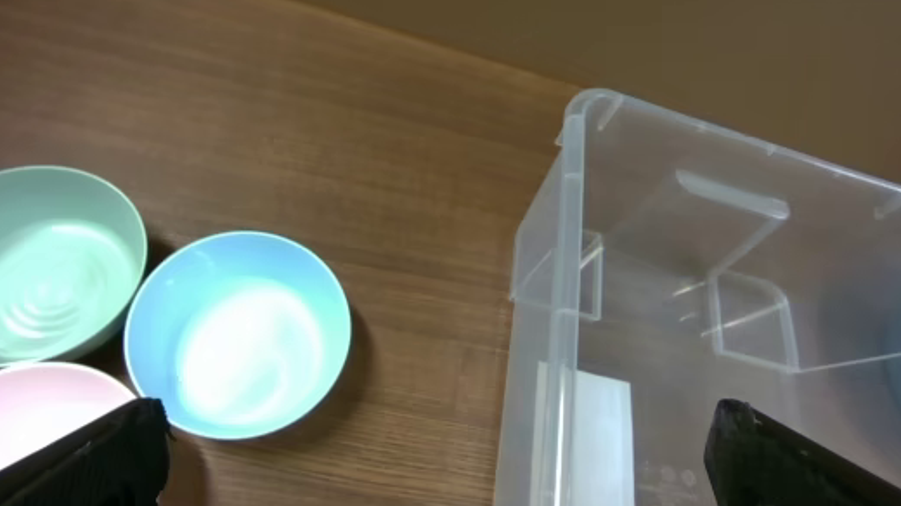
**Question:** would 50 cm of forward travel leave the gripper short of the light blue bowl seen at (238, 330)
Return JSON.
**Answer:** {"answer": false}

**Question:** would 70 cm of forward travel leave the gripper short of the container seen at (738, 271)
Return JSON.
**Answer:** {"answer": false}

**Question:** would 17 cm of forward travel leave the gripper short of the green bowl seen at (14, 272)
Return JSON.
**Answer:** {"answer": true}

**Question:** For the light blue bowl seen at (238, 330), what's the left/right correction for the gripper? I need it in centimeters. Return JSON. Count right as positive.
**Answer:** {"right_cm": -12.9}

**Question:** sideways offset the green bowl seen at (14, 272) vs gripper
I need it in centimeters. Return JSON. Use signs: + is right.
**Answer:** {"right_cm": -26.2}

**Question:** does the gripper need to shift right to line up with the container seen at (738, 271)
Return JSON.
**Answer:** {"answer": true}

